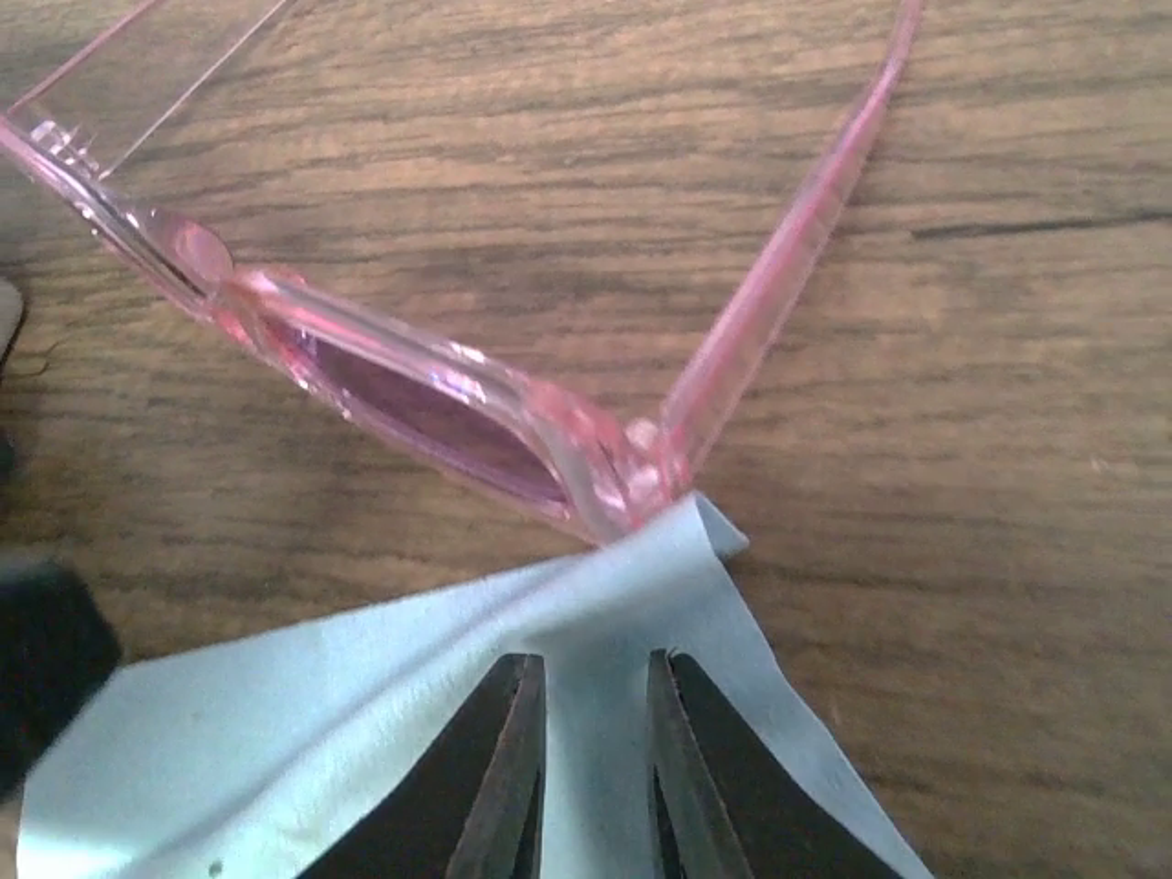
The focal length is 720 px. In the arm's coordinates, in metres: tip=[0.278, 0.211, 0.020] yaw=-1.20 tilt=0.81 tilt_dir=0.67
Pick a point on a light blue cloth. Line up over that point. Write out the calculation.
Light blue cloth: at (368, 735)
Going straight down, the gripper lands at: (604, 696)
Offset right in the picture ~ -0.037 m
Offset up in the picture ~ -0.006 m
Picture right, in the arm's axes = (cos(yaw), sin(yaw)) = (cos(-1.20), sin(-1.20)) = (0.362, -0.932)
Picture up, in the arm's axes = (-sin(yaw), cos(yaw)) = (0.932, 0.362)
Move = offset right * picture right + offset up * picture up = -0.037 * (0.362, -0.932) + (-0.006) * (0.932, 0.362) = (-0.019, 0.032) m
Target = tip + move = (0.278, 0.211) + (-0.019, 0.032) = (0.259, 0.243) m
Distance to move = sqrt((-0.019)**2 + 0.032**2) = 0.037 m
Already lined up (within 0.02 m)? 0.037 >= 0.02, so no
